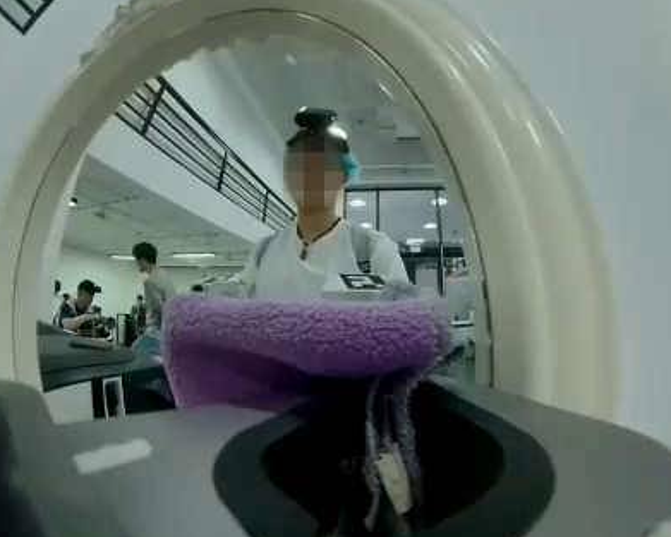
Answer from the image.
- what is distance of the cloth at 297,340 to the camera
Use inches. Round it.
= 3
- Of the spot at pixel 407,417 and the spot at pixel 364,12, which sits deeper in the scene?
= spot at pixel 364,12
- The spot at pixel 184,361 is how far from the camera? Use inches. Round it.
= 4
- What is the depth value of the spot at pixel 412,366? Use inches. Round it.
= 3
- Please give distance of the spot at pixel 206,373 from the cloth at 297,340. Use inches. Round it.
= 2
- How far do you reckon the spot at pixel 472,93 is from the spot at pixel 184,361? Use inches. Round it.
= 7
